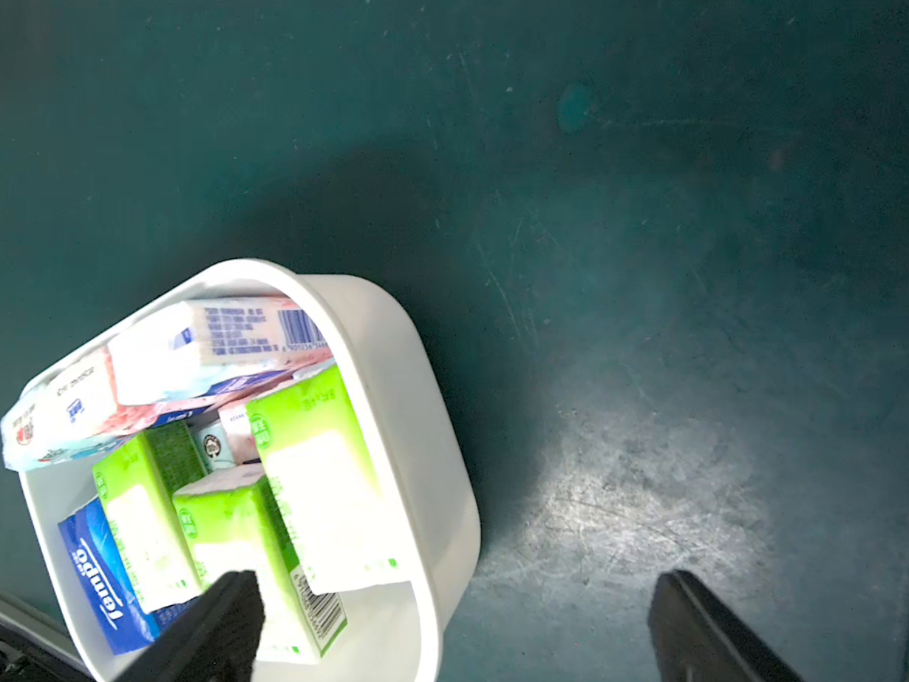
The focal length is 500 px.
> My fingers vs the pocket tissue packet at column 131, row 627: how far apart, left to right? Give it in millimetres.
161 mm to the left
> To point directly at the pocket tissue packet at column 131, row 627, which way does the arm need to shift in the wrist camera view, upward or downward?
down
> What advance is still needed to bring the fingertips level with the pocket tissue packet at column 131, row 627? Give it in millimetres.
101 mm
